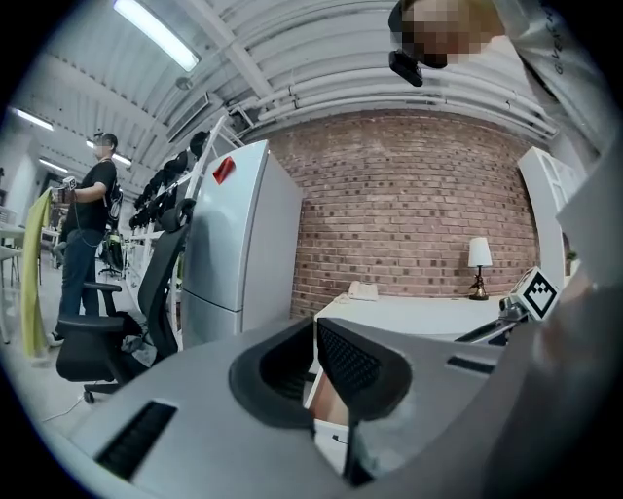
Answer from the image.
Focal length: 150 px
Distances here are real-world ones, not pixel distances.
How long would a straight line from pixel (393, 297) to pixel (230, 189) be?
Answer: The real-world distance between pixel (393, 297) and pixel (230, 189) is approximately 1.11m.
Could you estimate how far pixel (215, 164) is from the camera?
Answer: From the look of it, pixel (215, 164) is 0.74m from the camera.
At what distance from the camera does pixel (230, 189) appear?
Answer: The estimated depth of pixel (230, 189) from the camera is 0.64m.
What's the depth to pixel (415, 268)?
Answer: From the lens, pixel (415, 268) is about 0.84m away.
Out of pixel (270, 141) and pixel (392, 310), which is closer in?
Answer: Of pixel (392, 310) and pixel (270, 141), the one nearer the lens is pixel (392, 310).
